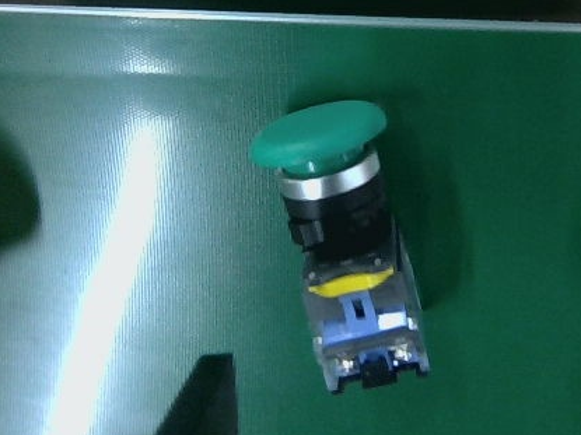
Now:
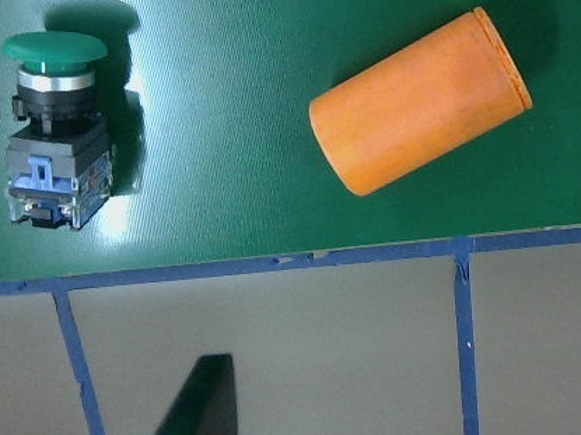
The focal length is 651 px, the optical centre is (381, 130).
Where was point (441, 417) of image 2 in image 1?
out of view
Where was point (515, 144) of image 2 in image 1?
out of view
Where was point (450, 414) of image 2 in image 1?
out of view
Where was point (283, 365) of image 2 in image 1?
out of view
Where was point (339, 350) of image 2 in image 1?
out of view
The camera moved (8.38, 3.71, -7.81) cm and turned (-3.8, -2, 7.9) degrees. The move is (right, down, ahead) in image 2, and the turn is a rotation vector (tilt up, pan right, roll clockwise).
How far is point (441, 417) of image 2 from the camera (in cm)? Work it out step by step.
In image 1: out of view, so can't triangulate
Depth by eye: about 42.3 cm
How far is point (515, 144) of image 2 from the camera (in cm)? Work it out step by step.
In image 1: out of view, so can't triangulate
Depth by eye: about 29.3 cm
